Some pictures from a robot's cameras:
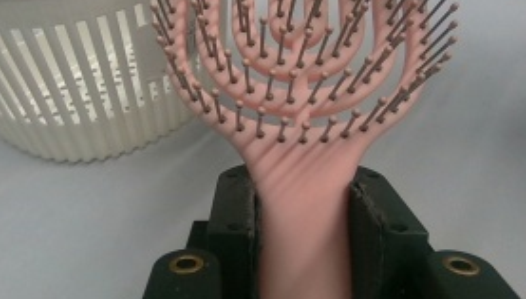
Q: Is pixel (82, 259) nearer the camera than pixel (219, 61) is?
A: Nope.
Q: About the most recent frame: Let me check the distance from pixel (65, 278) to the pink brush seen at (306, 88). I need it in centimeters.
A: 15 cm.
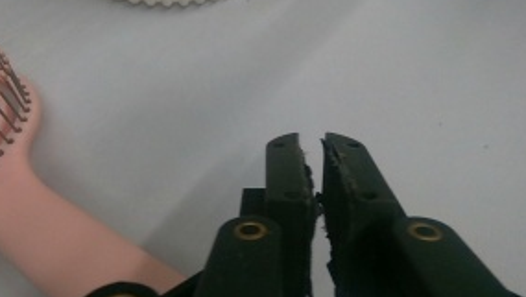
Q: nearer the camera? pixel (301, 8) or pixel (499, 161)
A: Pixel (499, 161).
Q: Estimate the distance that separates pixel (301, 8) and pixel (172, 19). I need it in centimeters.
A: 6 cm.
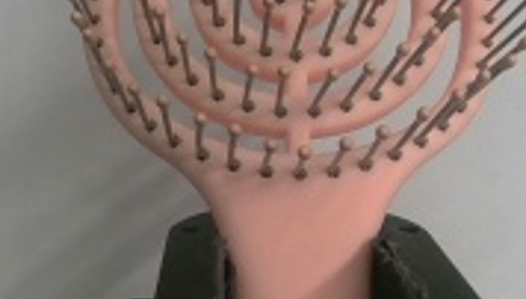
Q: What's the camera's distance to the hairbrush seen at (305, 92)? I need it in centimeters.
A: 9 cm.
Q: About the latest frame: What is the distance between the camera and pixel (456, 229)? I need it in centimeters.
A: 17 cm.
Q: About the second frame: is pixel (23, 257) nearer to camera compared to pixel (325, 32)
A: Yep.
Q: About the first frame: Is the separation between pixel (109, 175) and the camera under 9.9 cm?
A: Nope.
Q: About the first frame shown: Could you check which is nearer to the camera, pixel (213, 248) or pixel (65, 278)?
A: Pixel (213, 248).
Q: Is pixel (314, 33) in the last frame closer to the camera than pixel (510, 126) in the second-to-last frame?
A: Yep.
